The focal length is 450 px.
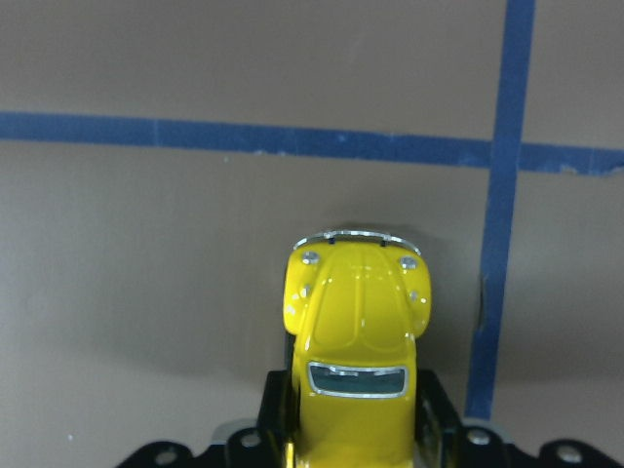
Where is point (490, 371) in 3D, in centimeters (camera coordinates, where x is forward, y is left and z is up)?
(17.6, -6.8, -5.4)

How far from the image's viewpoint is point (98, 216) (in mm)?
169

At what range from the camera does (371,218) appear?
169 millimetres

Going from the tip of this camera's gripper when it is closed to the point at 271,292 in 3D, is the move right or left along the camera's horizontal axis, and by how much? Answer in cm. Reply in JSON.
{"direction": "left", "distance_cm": 2.9}

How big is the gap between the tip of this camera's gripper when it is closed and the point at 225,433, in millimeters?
52

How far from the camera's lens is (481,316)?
0.570 feet

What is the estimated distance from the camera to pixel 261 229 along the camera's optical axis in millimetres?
170

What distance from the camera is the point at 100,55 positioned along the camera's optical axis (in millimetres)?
163

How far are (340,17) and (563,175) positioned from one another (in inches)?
3.98

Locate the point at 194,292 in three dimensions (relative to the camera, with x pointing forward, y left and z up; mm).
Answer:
(172, 46, -22)

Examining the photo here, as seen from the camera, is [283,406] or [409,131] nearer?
[283,406]

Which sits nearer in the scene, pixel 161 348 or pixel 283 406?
pixel 283 406

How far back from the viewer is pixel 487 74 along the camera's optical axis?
0.541 feet

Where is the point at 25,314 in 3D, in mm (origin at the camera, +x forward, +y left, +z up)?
(172, 111, -31)

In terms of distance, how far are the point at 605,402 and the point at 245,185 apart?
165 millimetres

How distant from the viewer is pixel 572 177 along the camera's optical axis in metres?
0.169

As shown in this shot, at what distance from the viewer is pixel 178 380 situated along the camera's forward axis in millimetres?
175

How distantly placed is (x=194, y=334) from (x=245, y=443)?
0.071 m

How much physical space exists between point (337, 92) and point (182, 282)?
92 mm

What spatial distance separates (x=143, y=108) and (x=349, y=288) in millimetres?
100

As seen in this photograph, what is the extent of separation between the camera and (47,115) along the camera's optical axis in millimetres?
165

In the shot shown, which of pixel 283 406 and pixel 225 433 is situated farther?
pixel 225 433

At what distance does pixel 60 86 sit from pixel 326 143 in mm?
99

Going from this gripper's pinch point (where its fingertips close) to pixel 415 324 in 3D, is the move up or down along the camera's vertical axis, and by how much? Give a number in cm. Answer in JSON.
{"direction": "up", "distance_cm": 2.9}

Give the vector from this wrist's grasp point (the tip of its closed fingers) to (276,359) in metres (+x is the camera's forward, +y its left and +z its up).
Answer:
(0.014, 0.027, 0.010)
